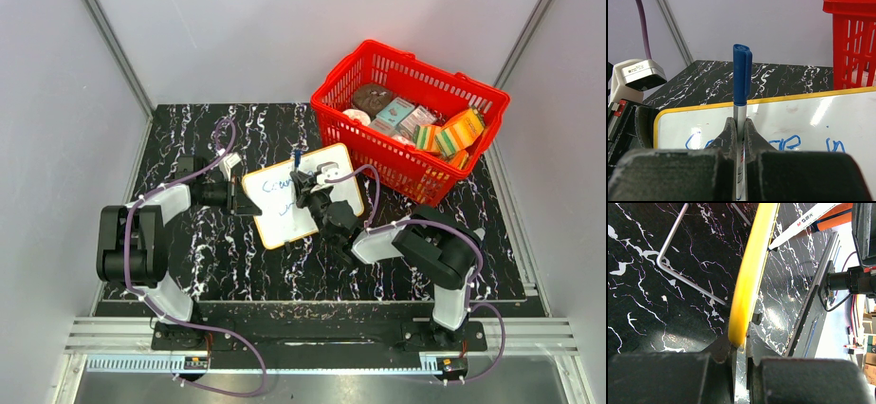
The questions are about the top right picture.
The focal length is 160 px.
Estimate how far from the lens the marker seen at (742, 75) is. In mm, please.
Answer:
It's roughly 108 mm from the lens.
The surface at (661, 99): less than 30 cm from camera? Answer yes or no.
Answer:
No
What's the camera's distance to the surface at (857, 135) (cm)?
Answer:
It's roughly 17.1 cm from the lens.
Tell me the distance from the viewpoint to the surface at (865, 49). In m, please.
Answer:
The surface at (865, 49) sits about 0.206 m away.
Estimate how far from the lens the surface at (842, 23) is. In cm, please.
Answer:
21.2 cm or so.
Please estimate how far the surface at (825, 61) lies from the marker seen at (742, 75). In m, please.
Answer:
My estimate is 0.481 m.
